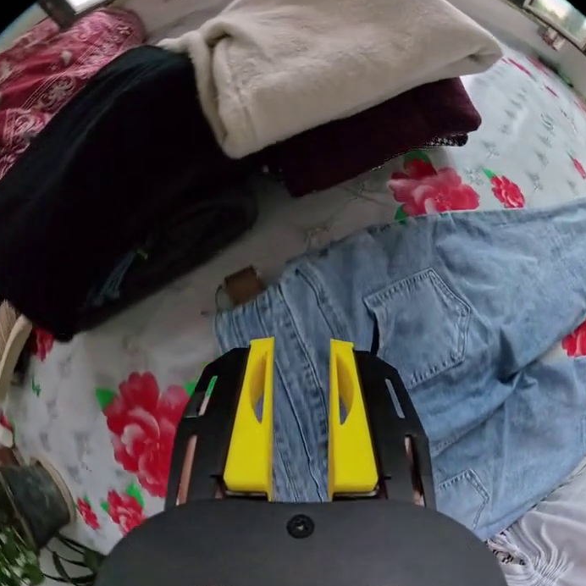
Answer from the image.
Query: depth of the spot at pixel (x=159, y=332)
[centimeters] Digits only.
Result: 28.3
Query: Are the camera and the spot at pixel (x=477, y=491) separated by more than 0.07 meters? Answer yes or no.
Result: Yes
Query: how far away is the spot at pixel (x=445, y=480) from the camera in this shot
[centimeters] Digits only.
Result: 17.5
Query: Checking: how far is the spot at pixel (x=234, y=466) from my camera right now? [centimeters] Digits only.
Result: 5.7
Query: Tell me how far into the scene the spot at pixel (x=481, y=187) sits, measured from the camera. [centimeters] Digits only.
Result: 29.1
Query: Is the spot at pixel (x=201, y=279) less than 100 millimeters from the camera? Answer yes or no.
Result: No
